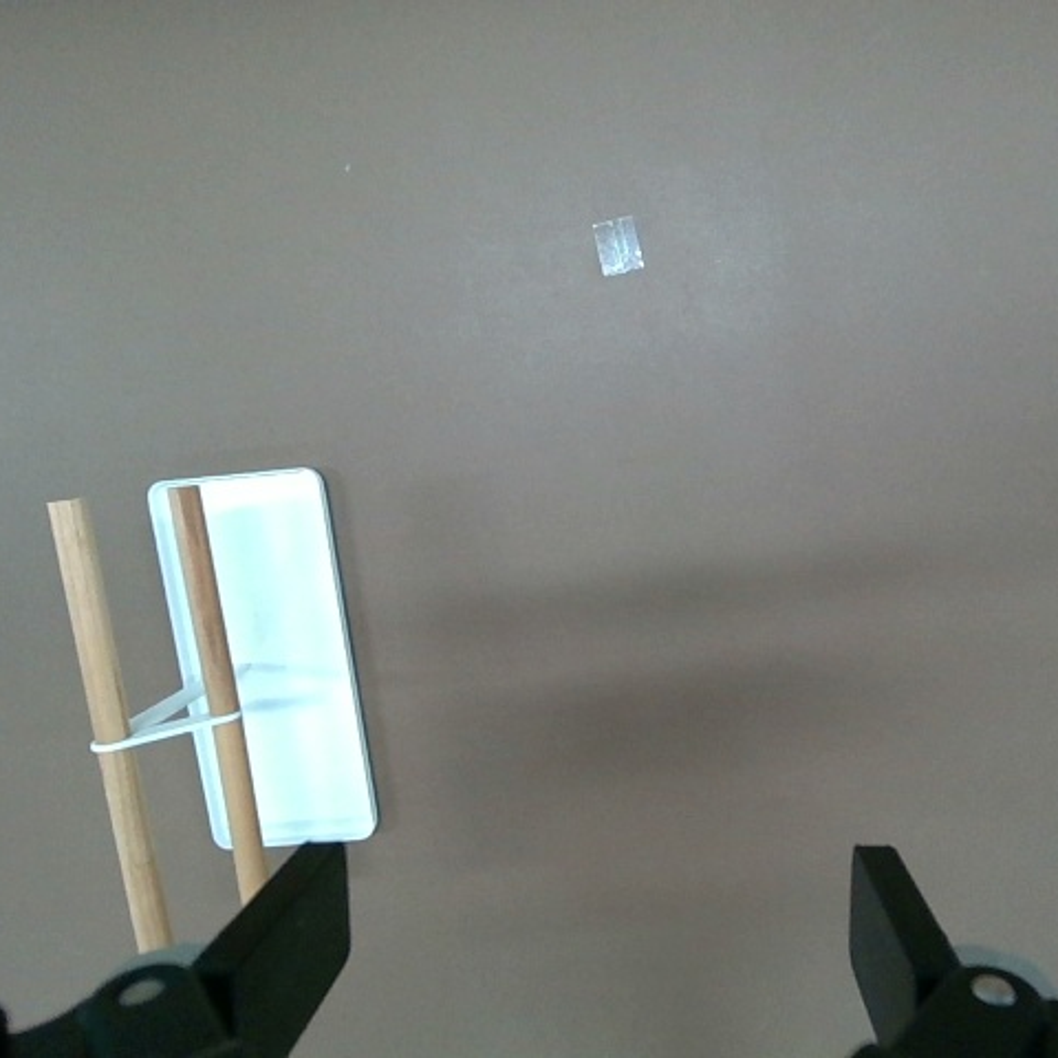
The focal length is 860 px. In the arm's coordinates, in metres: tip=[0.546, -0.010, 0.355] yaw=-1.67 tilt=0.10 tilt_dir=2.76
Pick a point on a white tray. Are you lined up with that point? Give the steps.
White tray: pixel (265, 664)
Where the gripper would land: (656, 531)
Gap right in the image ≈ -0.246 m
Gap up in the image ≈ -0.080 m
Image right, in the arm's axes = (cos(yaw), sin(yaw)) = (cos(-1.67), sin(-1.67)) = (-0.099, -0.995)
Image up, in the arm's axes = (-sin(yaw), cos(yaw)) = (0.995, -0.099)
Move = gap right × image right + gap up × image up = -0.246 × (-0.099, -0.995) + (-0.080) × (0.995, -0.099) = (-0.055, 0.253) m
Target = tip + move = (0.546, -0.010) + (-0.055, 0.253) = (0.491, 0.243) m
Length of the move = √((-0.055)² + 0.253²) = 0.259 m
Lined up (within 0.02 m)? 0.259 ≥ 0.02, so no
